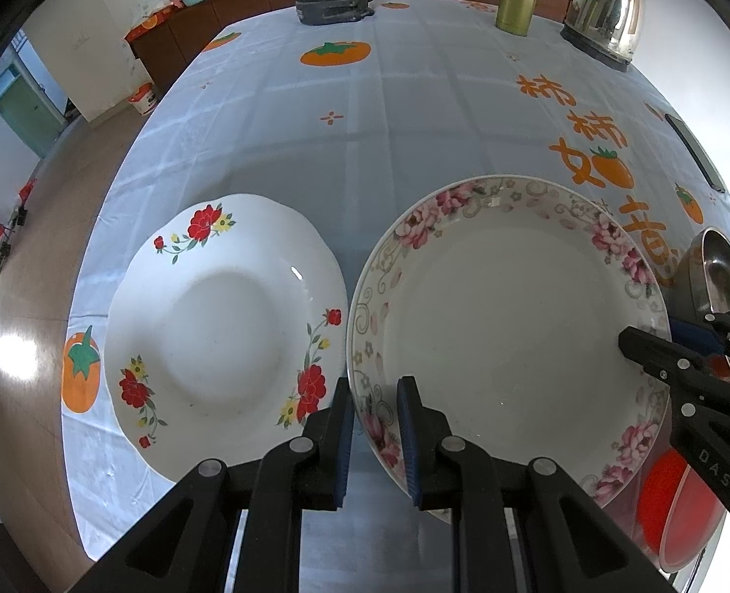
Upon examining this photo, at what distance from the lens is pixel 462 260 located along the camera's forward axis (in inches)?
5.63

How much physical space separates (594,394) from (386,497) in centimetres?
12.7

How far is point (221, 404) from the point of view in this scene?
0.16 meters

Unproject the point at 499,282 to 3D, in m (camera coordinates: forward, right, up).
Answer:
(0.140, 0.067, 0.007)

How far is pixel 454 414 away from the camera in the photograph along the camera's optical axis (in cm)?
12.8

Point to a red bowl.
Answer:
(673, 505)

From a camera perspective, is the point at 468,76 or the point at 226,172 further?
the point at 468,76

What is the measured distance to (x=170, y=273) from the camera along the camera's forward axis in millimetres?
181

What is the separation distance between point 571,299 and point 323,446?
0.14 m

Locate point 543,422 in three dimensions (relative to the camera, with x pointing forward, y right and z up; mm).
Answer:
(124, 90, -63)

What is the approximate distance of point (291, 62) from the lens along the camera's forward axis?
29.1 centimetres

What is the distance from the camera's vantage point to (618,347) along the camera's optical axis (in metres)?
0.12

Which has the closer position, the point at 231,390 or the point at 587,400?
the point at 587,400

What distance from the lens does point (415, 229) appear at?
13.2 cm

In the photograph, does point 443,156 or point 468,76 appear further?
point 468,76

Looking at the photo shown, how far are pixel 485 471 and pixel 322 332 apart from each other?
0.10 meters

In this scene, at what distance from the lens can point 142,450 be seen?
127mm

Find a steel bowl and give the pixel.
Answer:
[714,275]

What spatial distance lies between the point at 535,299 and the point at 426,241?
6.4 cm
